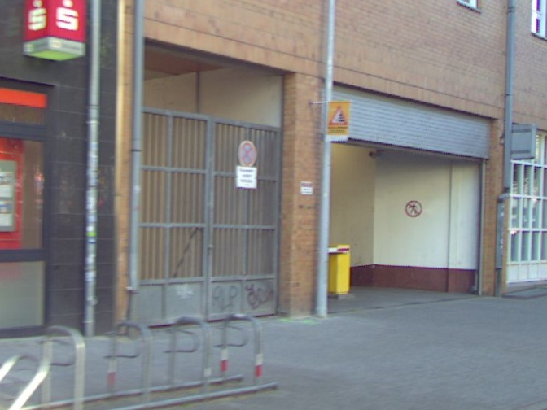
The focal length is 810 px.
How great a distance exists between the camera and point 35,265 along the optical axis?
385 inches

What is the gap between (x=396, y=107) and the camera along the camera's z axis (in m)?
16.2

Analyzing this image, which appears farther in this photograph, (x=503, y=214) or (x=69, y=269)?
(x=503, y=214)

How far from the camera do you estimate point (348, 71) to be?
14.7 m

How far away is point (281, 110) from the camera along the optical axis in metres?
13.8

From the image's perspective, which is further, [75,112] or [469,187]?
[469,187]

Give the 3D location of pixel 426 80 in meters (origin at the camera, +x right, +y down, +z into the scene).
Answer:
(2.91, -2.34, 16.83)

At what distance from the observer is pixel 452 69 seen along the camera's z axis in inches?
694

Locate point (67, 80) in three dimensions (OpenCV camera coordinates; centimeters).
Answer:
(-255, -149, 979)

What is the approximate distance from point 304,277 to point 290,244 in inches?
23.9

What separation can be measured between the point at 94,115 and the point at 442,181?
462 inches

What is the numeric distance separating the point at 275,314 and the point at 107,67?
5.10 metres

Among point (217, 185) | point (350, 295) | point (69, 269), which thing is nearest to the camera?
point (69, 269)

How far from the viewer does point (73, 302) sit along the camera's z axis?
32.4 ft

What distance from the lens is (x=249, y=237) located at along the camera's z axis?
14125mm

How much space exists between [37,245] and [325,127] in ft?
19.7

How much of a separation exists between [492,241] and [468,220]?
1128 millimetres

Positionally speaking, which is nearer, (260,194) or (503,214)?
(260,194)

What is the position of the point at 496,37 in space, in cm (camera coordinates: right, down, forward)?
(482, -357, 1932)

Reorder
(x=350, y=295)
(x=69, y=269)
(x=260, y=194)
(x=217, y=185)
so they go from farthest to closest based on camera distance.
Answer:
(x=350, y=295) → (x=260, y=194) → (x=217, y=185) → (x=69, y=269)

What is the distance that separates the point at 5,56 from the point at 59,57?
770 mm

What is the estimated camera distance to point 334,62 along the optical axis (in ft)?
47.0

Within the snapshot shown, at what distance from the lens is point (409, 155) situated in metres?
20.1
